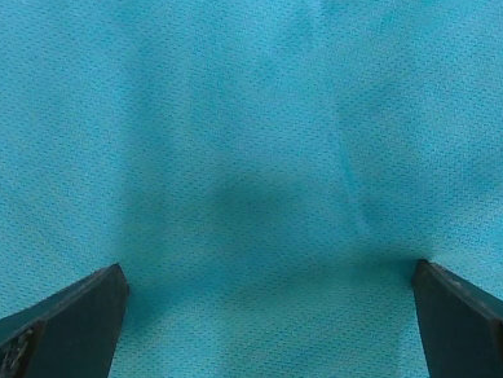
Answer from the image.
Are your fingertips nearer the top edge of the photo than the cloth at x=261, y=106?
no
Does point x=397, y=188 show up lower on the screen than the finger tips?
no
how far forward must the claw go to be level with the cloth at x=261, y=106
4.0cm
